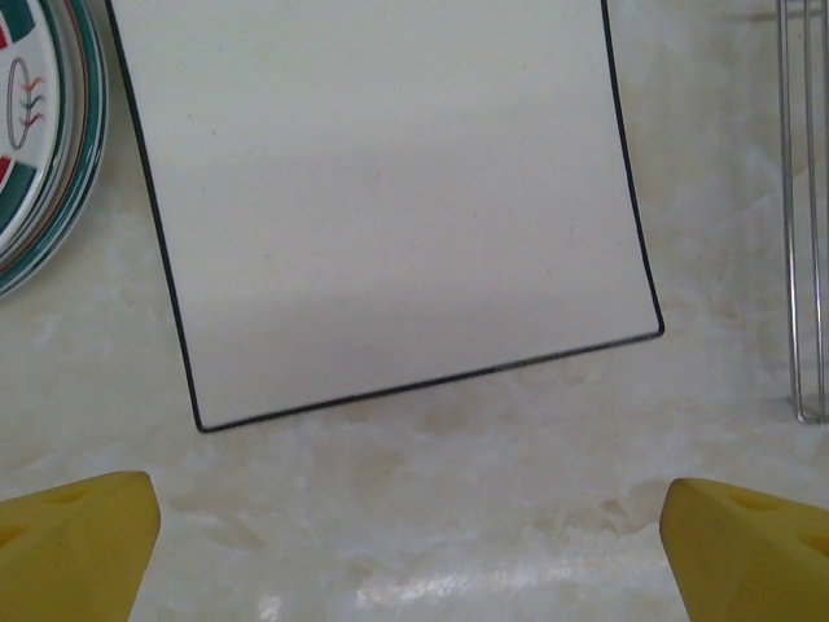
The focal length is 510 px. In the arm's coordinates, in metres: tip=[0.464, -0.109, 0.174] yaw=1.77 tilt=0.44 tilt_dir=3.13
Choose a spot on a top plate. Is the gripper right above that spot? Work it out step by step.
Top plate: pixel (30, 106)
Going straight down, the gripper lands at: (377, 378)
Gap right in the picture ≈ -0.138 m
Gap up in the picture ≈ 0.111 m
Picture right, in the arm's axes = (cos(yaw), sin(yaw)) = (cos(1.77), sin(1.77)) = (-0.198, 0.980)
Picture up, in the arm's axes = (-sin(yaw), cos(yaw)) = (-0.980, -0.198)
Move = gap right × picture right + gap up × picture up = -0.138 × (-0.198, 0.980) + 0.111 × (-0.980, -0.198) = (-0.081, -0.157) m
Target = tip + move = (0.464, -0.109) + (-0.081, -0.157) = (0.383, -0.266) m
Distance to move = √((-0.081)² + (-0.157)²) = 0.177 m
Lined up (within 0.02 m)? 0.177 ≥ 0.02, so no
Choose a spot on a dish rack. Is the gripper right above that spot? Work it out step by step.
Dish rack: pixel (801, 220)
Going straight down, the gripper lands at: (377, 378)
Gap right in the picture ≈ 0.216 m
Gap up in the picture ≈ 0.081 m
Picture right, in the arm's axes = (cos(yaw), sin(yaw)) = (cos(1.77), sin(1.77)) = (-0.198, 0.980)
Picture up, in the arm's axes = (-sin(yaw), cos(yaw)) = (-0.980, -0.198)
Move = gap right × picture right + gap up × picture up = 0.216 × (-0.198, 0.980) + 0.081 × (-0.980, -0.198) = (-0.122, 0.196) m
Target = tip + move = (0.464, -0.109) + (-0.122, 0.196) = (0.342, 0.087) m
Distance to move = √((-0.122)² + 0.196²) = 0.231 m
Lined up (within 0.02 m)? 0.231 ≥ 0.02, so no
